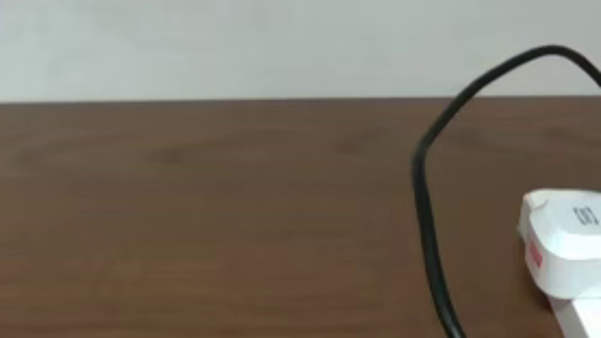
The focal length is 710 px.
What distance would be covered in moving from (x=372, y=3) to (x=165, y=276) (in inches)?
11.84

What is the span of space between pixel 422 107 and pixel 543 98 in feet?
0.356

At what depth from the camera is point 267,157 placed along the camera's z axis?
1.743 ft

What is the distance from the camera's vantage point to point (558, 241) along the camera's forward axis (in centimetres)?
32.7

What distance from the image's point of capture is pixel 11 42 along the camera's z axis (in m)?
0.613

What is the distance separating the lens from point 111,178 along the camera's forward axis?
1.683ft

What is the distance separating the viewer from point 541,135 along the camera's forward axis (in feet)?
1.793

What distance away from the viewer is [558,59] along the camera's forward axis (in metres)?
0.604

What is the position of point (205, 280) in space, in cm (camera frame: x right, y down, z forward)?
(-5.3, 6.3, 40.1)

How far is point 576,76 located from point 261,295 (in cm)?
37.6

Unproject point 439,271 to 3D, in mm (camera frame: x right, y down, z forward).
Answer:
(56, 41, 277)

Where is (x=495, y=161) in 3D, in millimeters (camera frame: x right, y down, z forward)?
(144, -6, 509)

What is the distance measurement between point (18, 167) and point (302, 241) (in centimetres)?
23.5

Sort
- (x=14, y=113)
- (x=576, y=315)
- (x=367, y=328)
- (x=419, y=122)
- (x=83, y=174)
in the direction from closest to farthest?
(x=576, y=315) → (x=367, y=328) → (x=83, y=174) → (x=419, y=122) → (x=14, y=113)

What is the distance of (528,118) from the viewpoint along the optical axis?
576 millimetres

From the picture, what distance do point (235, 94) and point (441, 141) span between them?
19.2cm

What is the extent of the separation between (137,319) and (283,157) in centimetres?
19.3

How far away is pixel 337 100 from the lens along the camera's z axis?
2.044 feet

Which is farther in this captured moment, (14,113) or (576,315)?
(14,113)

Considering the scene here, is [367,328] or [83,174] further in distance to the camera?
[83,174]

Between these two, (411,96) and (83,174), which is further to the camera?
(411,96)

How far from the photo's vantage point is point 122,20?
23.61 inches

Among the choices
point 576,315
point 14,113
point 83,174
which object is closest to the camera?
point 576,315
